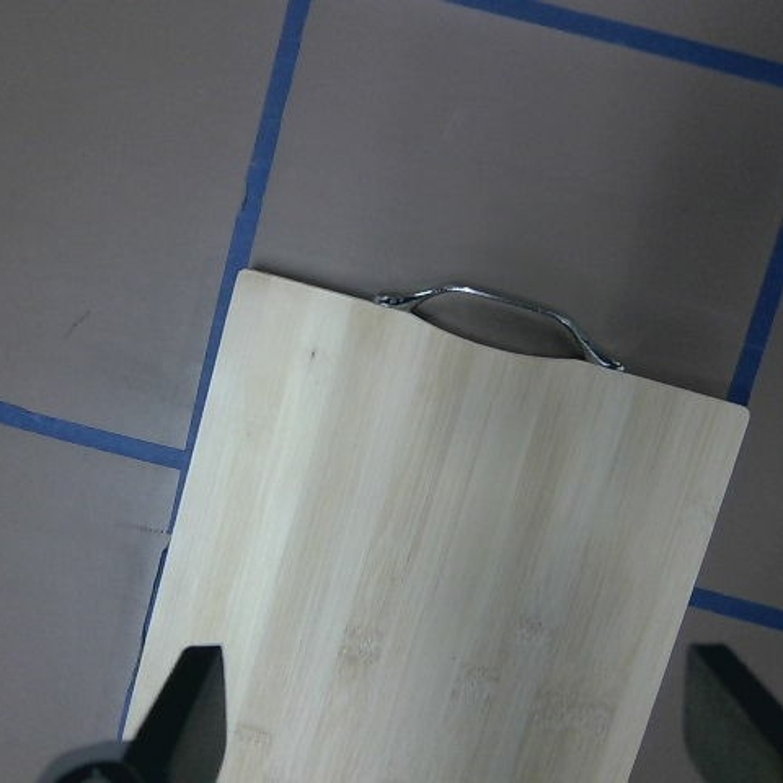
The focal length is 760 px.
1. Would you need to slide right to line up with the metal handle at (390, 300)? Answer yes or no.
No
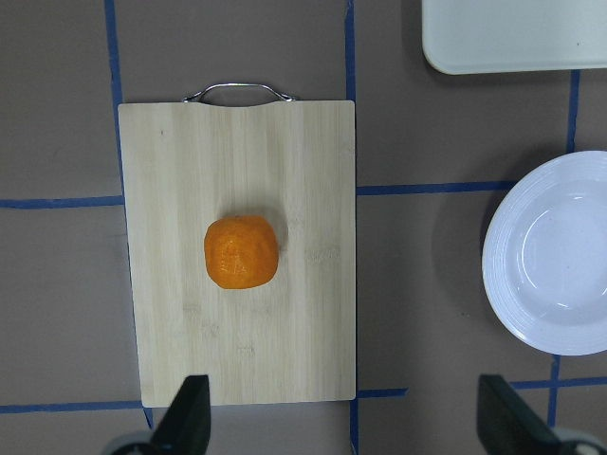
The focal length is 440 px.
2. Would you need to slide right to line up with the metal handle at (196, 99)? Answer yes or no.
No
